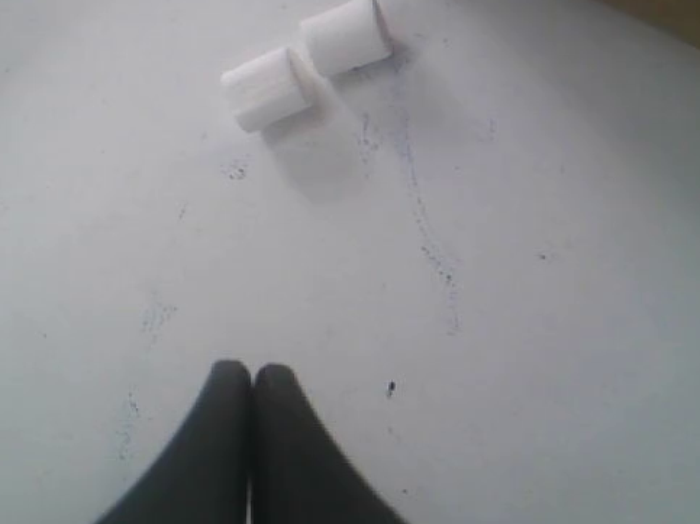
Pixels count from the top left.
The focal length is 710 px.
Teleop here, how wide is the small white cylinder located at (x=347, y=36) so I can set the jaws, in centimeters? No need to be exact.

3

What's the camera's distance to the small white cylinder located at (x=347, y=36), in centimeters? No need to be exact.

24

